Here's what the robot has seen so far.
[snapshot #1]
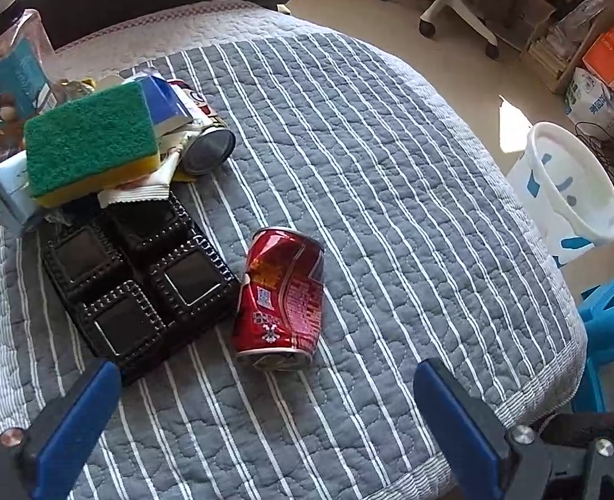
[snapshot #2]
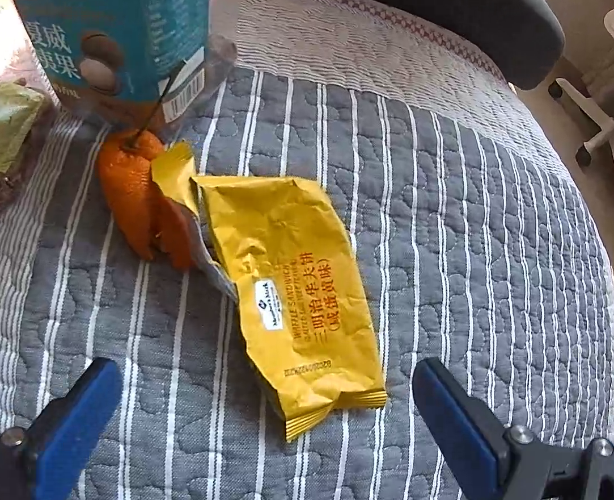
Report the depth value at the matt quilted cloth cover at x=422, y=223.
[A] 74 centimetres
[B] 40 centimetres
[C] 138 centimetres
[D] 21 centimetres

D

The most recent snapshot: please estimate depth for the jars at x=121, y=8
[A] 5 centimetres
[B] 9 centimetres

B

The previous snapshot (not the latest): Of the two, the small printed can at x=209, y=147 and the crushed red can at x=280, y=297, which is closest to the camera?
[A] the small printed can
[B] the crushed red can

B

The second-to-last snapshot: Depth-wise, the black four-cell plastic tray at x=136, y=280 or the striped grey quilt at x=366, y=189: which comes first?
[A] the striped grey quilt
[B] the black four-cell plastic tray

B

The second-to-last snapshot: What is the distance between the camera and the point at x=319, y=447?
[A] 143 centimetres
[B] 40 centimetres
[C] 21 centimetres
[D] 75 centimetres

C

